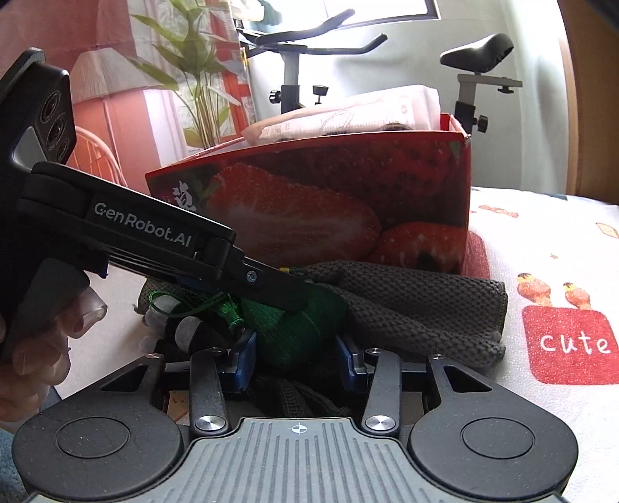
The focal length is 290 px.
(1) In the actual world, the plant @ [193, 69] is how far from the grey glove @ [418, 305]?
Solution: 78.4 cm
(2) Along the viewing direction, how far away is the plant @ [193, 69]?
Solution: 59.4 cm
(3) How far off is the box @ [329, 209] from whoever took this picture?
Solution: 19.3 cm
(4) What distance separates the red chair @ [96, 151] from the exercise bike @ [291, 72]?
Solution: 68.5 cm
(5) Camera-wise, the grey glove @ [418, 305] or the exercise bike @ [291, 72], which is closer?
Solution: The grey glove
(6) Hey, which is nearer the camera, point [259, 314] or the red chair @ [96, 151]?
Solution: Point [259, 314]
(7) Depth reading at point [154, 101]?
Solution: 52.9 cm
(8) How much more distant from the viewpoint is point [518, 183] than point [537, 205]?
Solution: 54.1 cm
